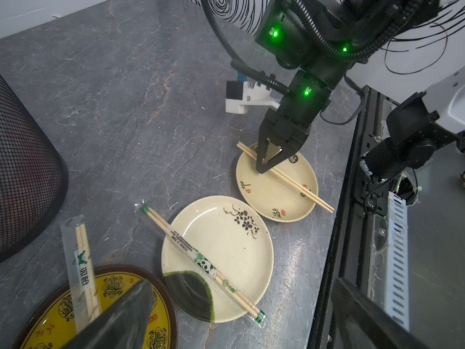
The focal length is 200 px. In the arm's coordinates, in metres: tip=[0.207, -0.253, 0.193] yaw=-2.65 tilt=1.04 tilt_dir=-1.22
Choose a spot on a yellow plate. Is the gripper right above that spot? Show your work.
Yellow plate: at (50, 330)
Where the gripper would land: (208, 298)
Gap right in the image ≈ -0.160 m
Gap up in the image ≈ -0.028 m
Image right, in the arm's axes = (cos(yaw), sin(yaw)) = (cos(-2.65), sin(-2.65)) = (-0.882, -0.472)
Image up, in the arm's axes = (-sin(yaw), cos(yaw)) = (0.472, -0.882)
Move = gap right × image right + gap up × image up = -0.160 × (-0.882, -0.472) + (-0.028) × (0.472, -0.882) = (0.128, 0.100) m
Goal = tip + move = (0.207, -0.253) + (0.128, 0.100) = (0.335, -0.153) m
Length of the move = √(0.128² + 0.100²) = 0.162 m
Lined up (within 0.02 m)? 0.162 ≥ 0.02, so no
